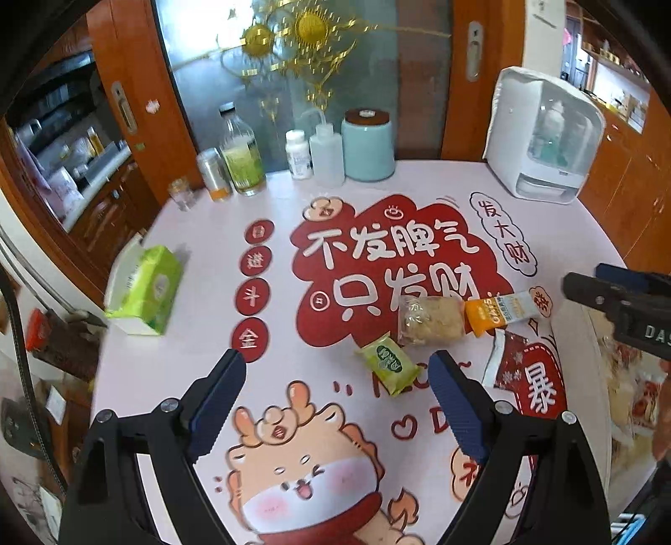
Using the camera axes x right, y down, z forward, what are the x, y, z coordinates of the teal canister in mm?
(61, -276, 406)
